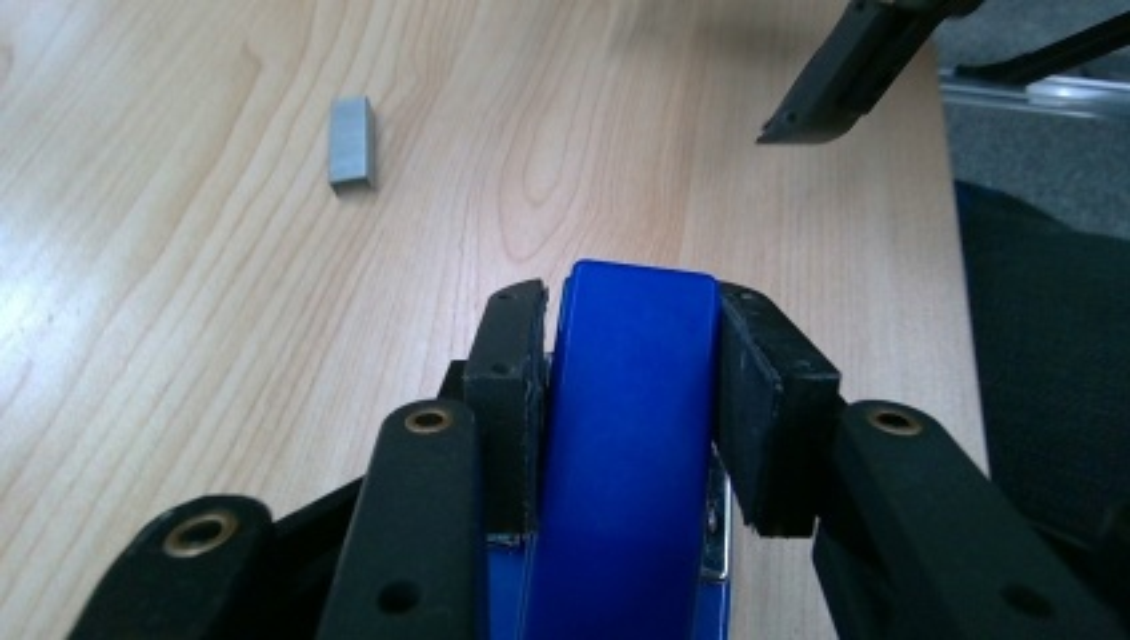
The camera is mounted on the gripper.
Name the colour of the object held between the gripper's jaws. Deep blue
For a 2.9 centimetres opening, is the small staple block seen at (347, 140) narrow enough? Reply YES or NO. YES.
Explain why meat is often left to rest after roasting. Resting lets the juices settle back through the meat, so less is lost when it is carved.
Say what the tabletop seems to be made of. Wood or wood-effect laminate
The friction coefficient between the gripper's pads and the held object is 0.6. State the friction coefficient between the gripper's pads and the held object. 0.6
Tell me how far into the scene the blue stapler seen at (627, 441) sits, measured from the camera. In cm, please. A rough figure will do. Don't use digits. Nine centimetres.
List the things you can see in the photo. A gripper holding a blue stapler, a small grey block of staples, a tabletop, a black angled object and some dark fabric at the right are in view.
